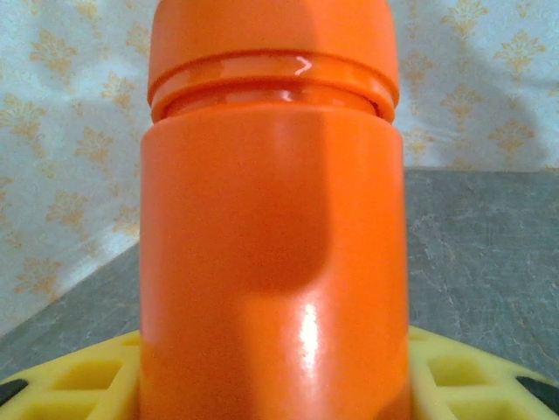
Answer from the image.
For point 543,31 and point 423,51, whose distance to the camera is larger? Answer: Point 423,51, it's more distant.
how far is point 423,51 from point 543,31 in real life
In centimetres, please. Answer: ~15.2 cm
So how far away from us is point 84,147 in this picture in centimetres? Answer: Around 47.9 cm.
